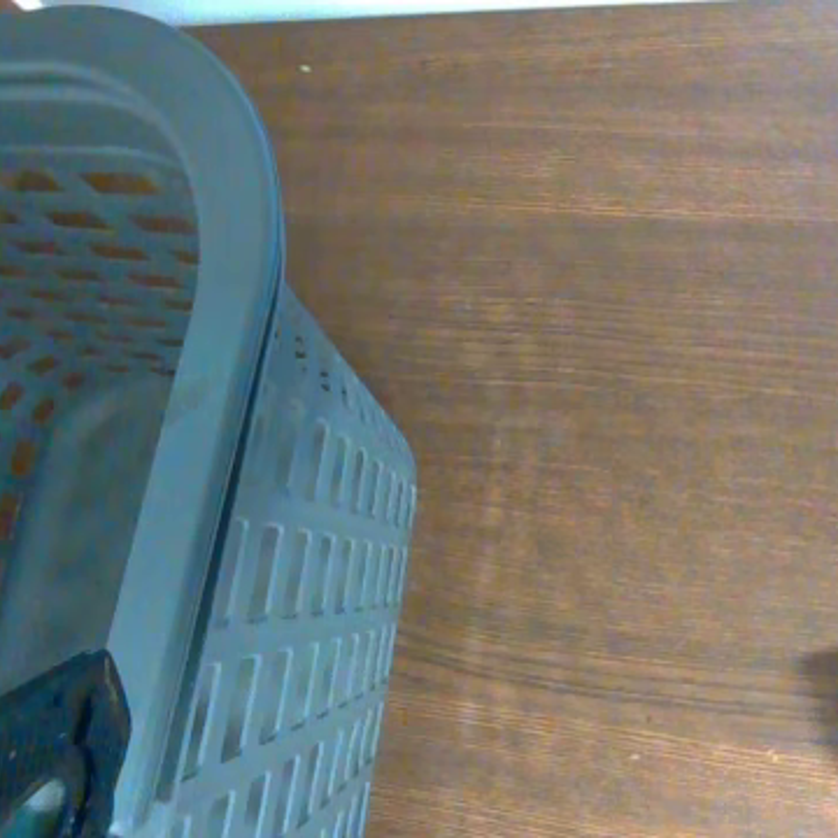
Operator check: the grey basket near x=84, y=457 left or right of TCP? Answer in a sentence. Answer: The answer is left.
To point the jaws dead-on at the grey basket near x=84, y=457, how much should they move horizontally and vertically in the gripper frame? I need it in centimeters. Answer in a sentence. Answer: Move 24.4 centimeters to the left and 14.0 centimeters down.
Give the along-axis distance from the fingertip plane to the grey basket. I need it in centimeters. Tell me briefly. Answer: Roughly 31.3 centimeters.
